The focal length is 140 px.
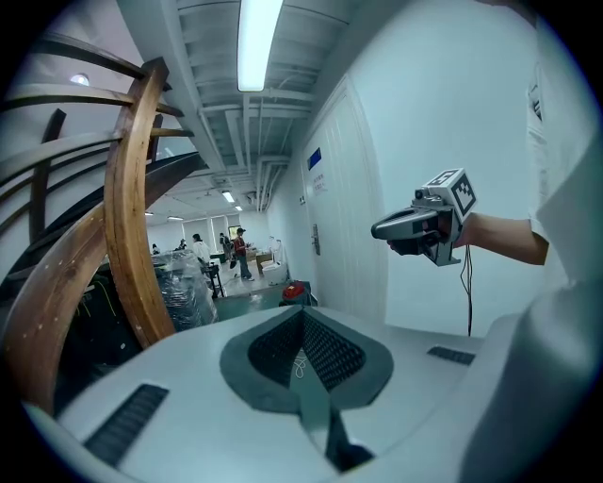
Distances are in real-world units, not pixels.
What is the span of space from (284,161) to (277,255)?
2.64 meters

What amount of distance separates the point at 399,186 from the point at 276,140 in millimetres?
1975

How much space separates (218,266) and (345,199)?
9.422 ft

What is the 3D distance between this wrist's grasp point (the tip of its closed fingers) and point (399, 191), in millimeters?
695

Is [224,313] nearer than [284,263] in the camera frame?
Yes

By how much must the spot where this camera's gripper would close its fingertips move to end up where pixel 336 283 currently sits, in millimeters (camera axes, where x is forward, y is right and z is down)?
(1178, 323, 381)

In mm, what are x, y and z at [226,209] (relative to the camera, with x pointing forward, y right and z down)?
(4175, -2398, -887)

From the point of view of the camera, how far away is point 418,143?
0.42m

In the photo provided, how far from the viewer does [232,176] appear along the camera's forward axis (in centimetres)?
244.9

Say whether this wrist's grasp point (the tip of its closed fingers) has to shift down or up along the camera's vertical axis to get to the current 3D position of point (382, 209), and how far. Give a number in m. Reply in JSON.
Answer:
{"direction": "up", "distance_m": 0.201}

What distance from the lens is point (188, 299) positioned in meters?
0.94

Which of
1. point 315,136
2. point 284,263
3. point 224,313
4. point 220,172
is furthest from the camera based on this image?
point 284,263

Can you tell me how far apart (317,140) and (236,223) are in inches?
160.09

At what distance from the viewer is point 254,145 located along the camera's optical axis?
194.7 cm

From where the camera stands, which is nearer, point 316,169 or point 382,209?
point 382,209

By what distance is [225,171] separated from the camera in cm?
228.4

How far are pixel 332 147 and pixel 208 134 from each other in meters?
1.40

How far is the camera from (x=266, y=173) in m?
2.53

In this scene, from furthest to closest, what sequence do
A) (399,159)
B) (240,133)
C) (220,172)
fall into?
(220,172) → (240,133) → (399,159)

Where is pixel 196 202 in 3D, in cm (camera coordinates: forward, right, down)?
(366.7, -319.7, -107.3)

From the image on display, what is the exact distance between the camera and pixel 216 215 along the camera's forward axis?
425.5 cm

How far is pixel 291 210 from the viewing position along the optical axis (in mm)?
2432

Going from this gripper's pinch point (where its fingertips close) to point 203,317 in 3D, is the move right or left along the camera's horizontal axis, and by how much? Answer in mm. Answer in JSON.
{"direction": "left", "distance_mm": 922}

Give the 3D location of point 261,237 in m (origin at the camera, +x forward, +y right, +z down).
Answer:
(4.397, -1.280, -0.015)

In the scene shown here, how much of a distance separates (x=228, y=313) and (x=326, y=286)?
5.110 ft

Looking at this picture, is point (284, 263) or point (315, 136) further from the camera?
point (284, 263)

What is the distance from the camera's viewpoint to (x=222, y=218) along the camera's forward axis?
14.607 feet
